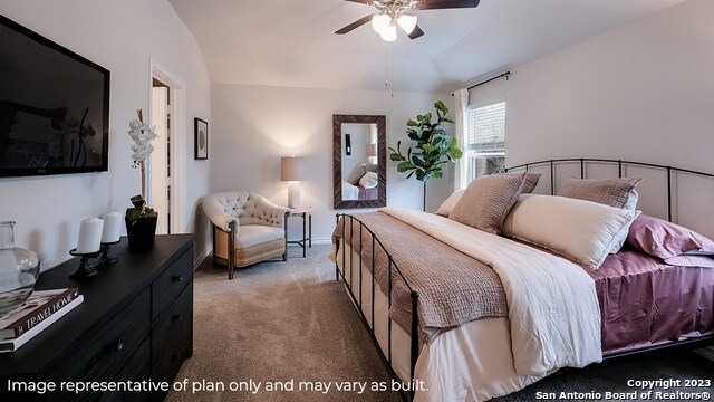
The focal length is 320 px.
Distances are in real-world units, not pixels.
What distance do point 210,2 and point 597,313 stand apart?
12.3 feet

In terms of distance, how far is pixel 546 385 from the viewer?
177 centimetres

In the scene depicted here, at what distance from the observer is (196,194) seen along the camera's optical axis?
3861 mm

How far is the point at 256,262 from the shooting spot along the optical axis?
378cm

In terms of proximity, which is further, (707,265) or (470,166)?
(470,166)

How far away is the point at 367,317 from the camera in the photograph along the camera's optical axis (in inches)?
84.8

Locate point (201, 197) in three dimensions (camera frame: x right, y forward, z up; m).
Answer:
(-1.96, 4.05, 0.05)

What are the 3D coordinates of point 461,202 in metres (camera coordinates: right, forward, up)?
(0.92, 2.84, -0.01)

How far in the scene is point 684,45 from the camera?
219cm

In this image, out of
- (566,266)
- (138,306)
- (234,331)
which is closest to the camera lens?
(138,306)

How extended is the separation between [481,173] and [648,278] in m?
3.12

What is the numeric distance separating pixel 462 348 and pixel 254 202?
3.60 metres

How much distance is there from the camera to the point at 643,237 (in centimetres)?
191

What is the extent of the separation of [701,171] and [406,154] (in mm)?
3488

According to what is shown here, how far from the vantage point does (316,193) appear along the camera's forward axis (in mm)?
4984

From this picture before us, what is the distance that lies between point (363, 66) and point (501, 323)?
4.01 meters

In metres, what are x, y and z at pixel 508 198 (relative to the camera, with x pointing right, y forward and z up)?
(1.16, 2.48, 0.02)

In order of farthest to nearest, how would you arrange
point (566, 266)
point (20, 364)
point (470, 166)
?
point (470, 166), point (566, 266), point (20, 364)

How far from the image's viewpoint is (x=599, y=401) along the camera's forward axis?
1.66 metres

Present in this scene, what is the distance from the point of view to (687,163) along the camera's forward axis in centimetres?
220

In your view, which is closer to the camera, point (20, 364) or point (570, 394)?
point (20, 364)

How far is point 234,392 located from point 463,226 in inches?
76.2

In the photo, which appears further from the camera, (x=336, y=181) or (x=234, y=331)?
(x=336, y=181)
